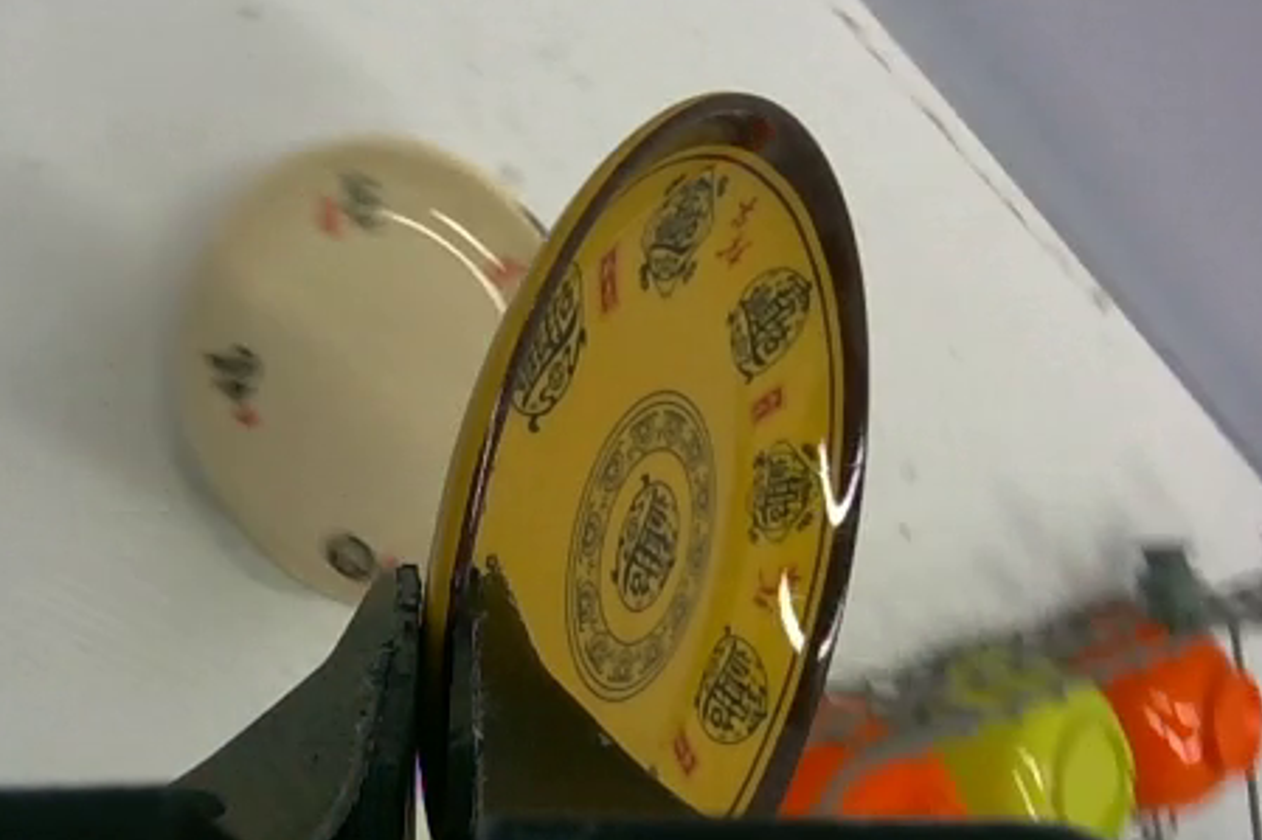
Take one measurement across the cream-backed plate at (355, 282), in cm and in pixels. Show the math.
Real size ≈ 14.2 cm
Edge pixels: (261, 549), (410, 142)
Apparent size = √((410 - 261)² + (549 - 142)²) = 433 px
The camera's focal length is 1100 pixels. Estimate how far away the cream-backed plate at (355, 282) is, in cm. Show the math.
Distance from the camera = focal length × real size / apparent size = 1100 × 14.2 / 433 = 36.1 cm
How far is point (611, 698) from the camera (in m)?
0.208
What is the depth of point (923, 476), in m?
0.521
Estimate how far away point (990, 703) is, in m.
0.481
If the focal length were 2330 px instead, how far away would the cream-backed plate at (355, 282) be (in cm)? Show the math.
Distance from the camera = focal length × real size / apparent size = 2330 × 14.2 / 433 = 76.4 cm
